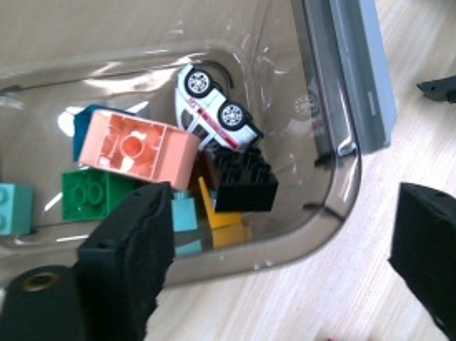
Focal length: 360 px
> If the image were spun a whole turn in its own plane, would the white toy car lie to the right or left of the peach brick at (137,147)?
right
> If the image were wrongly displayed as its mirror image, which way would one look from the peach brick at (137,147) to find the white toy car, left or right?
left
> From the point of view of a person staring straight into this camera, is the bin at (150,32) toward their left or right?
right
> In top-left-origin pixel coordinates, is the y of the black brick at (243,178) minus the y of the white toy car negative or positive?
positive
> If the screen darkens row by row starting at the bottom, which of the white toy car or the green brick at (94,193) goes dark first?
the green brick
